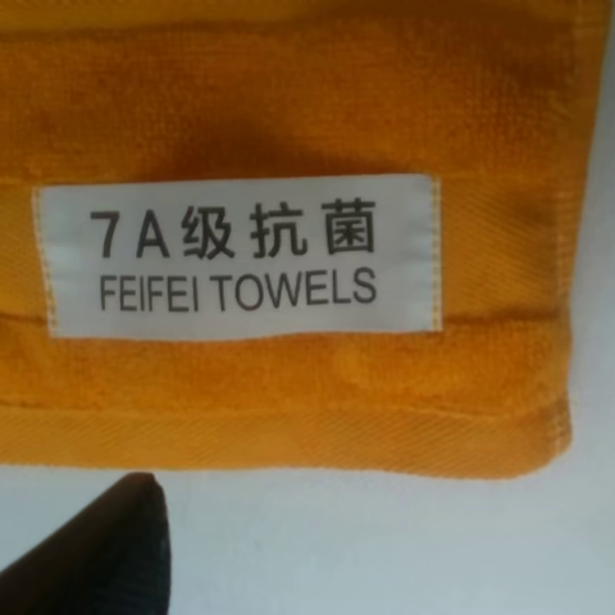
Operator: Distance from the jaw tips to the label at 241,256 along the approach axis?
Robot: Around 0.038 metres to go.
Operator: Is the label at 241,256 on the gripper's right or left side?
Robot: Left!
